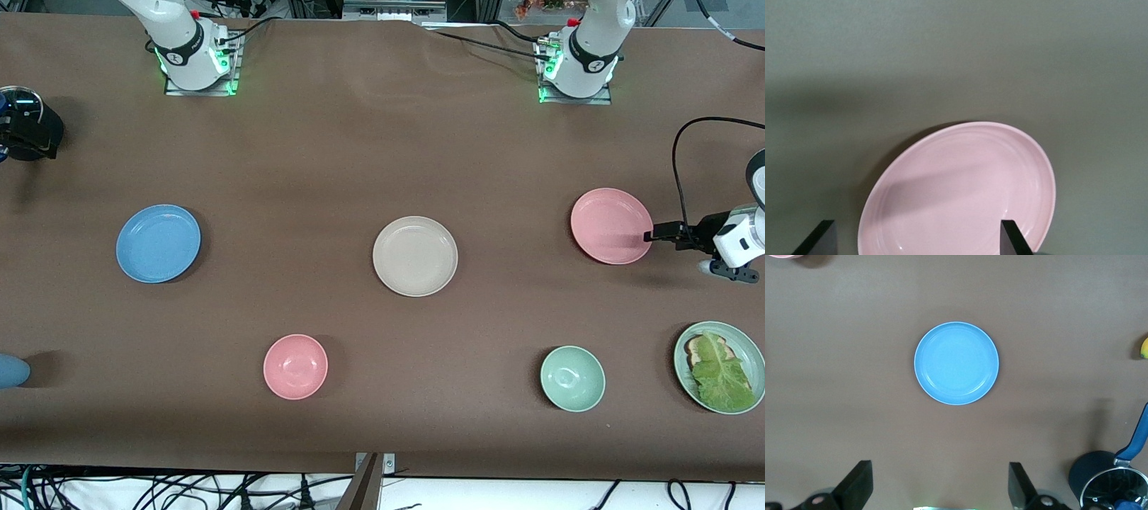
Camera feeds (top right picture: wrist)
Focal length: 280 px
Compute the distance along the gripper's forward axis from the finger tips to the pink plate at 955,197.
About 10.3 centimetres.
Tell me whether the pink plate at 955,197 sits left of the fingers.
No.
